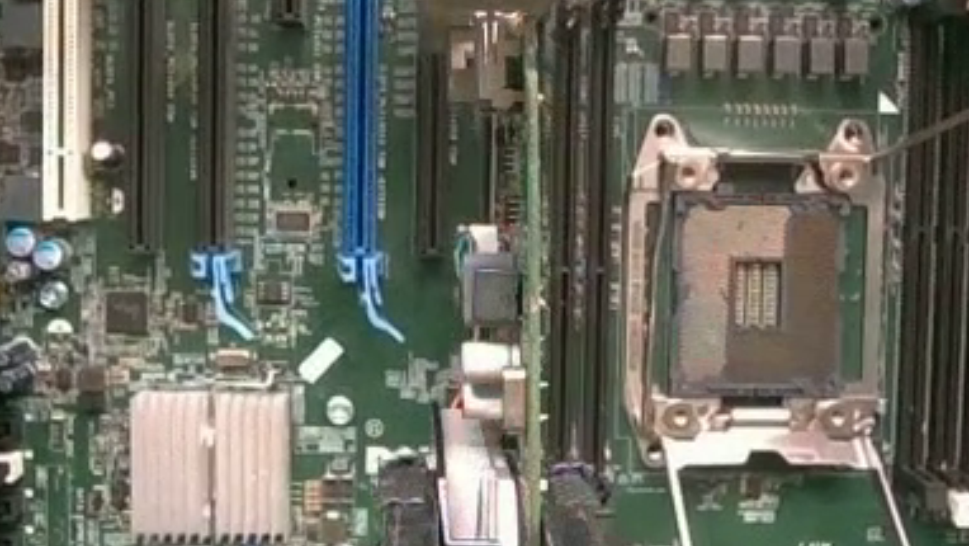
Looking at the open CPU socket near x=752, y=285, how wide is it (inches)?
3.0 inches
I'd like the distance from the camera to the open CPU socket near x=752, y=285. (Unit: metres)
0.290 metres
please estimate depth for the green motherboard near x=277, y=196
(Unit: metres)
0.286 metres
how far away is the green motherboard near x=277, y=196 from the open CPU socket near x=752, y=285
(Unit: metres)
0.140 metres
